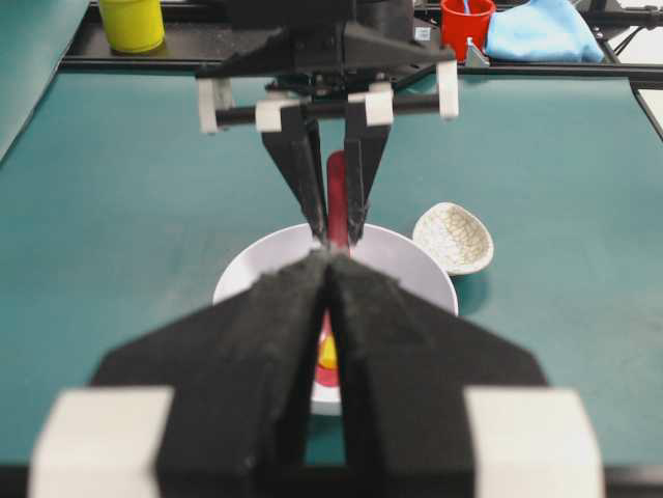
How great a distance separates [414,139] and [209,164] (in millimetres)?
188

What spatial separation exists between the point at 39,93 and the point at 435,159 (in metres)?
0.395

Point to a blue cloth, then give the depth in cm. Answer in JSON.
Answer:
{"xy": [544, 29], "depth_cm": 74.8}

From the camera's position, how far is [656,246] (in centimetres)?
49.2

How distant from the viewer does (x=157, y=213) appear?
528 millimetres

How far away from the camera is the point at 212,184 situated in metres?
0.556

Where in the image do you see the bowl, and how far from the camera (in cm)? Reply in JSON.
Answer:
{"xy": [414, 272], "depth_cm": 43.3}

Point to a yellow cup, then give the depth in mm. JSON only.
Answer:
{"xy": [131, 21], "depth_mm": 731}

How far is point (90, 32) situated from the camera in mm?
780

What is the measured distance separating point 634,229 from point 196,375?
20.22 inches

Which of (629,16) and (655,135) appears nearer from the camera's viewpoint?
(655,135)

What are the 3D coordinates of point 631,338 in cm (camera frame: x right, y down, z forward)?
(20.1, 6.1, 42.3)

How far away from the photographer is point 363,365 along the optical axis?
0.201ft

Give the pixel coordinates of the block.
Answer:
[328,354]

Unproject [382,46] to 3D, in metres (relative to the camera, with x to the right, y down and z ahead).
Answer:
(0.029, -0.091, 0.301)

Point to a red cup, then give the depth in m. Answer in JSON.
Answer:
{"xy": [466, 25], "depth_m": 0.728}

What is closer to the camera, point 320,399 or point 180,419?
point 180,419

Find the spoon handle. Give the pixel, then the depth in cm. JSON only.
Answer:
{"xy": [339, 191], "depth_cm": 32.3}

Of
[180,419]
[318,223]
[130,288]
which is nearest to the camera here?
[180,419]

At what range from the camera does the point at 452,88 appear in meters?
0.305

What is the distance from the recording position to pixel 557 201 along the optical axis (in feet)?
1.755

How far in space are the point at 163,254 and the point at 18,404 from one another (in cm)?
14.7

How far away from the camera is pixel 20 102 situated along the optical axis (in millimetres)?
629
